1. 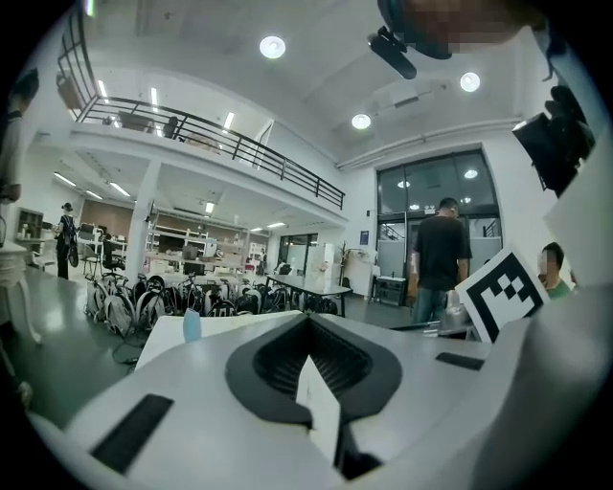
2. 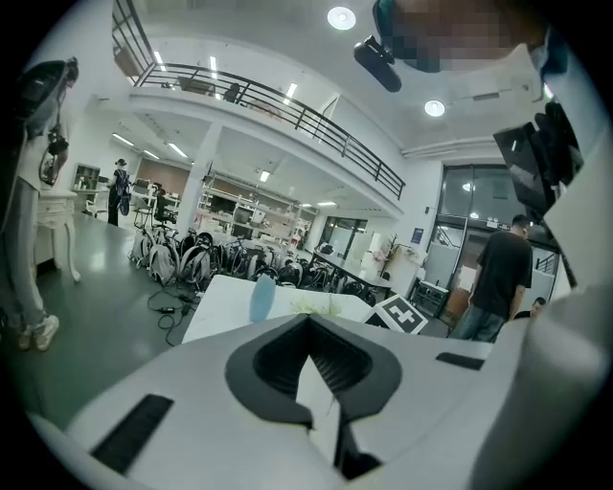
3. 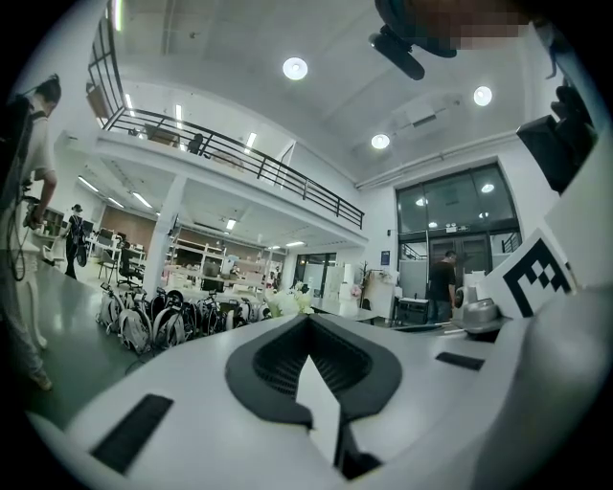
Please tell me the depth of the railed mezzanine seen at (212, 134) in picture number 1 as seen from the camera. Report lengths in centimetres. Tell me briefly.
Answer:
I'd estimate 250cm.
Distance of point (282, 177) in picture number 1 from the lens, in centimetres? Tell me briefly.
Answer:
Somewhere near 345cm.
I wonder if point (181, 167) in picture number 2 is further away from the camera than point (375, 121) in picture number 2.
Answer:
Yes.
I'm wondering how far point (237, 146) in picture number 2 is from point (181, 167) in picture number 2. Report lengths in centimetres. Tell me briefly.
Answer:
About 433cm.
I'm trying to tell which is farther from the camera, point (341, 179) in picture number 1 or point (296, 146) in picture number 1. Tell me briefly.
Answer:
That would be point (341, 179) in picture number 1.
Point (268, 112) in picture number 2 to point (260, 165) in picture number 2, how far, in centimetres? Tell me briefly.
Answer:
roughly 169cm
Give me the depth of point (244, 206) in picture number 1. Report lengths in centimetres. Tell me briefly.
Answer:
400cm from the camera.
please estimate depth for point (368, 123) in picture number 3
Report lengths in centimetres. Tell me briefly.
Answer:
It's about 316cm away.
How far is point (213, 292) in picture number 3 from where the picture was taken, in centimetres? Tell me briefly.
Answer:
About 201cm.
